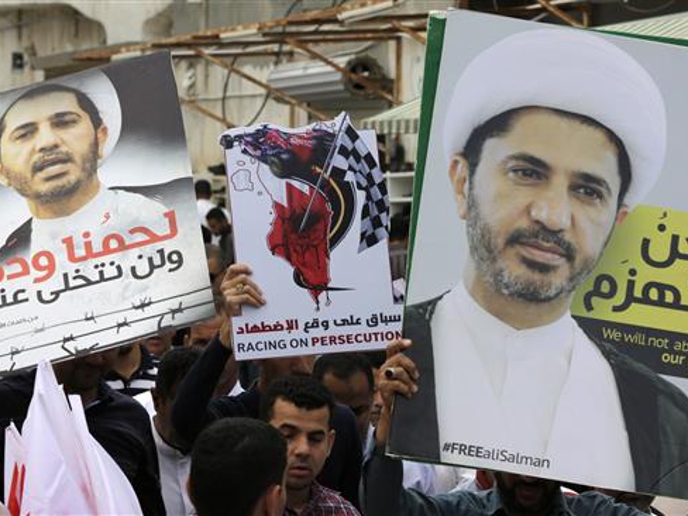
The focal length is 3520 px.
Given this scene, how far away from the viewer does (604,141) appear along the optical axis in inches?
355

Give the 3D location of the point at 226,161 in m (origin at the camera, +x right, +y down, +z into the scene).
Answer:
(-0.41, -0.33, 12.15)

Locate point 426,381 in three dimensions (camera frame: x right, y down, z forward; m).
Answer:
(0.21, 0.31, 8.84)

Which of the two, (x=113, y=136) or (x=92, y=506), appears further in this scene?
(x=113, y=136)

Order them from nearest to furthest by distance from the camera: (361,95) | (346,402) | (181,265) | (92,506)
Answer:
(92,506) → (181,265) → (346,402) → (361,95)

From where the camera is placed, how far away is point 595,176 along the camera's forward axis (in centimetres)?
901

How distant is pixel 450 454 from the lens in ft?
28.9

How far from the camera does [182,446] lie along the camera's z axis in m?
11.0

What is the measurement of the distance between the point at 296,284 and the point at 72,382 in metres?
1.17

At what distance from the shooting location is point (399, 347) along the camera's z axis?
8820 mm

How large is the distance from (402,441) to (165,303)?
204cm

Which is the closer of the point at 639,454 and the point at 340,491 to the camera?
the point at 639,454

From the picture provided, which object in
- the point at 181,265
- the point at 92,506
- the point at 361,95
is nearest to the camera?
the point at 92,506

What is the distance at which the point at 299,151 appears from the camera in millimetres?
12391

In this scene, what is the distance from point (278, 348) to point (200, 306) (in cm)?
87

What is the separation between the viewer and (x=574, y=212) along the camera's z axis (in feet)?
29.4

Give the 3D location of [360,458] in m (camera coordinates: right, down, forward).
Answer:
(0.05, 0.66, 11.62)

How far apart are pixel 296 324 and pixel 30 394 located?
1.05 m

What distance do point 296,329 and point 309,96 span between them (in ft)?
115

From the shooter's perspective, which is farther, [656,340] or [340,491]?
[340,491]

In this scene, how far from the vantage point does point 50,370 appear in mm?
8898

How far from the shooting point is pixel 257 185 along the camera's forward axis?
1218 centimetres

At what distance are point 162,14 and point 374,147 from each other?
48121mm
